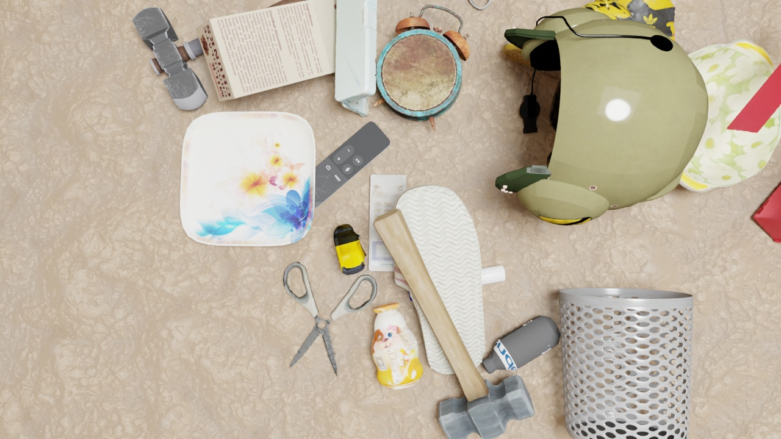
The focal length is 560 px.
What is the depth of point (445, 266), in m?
0.708
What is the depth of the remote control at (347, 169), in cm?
79.0
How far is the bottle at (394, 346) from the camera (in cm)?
74.4
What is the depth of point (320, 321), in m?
0.765
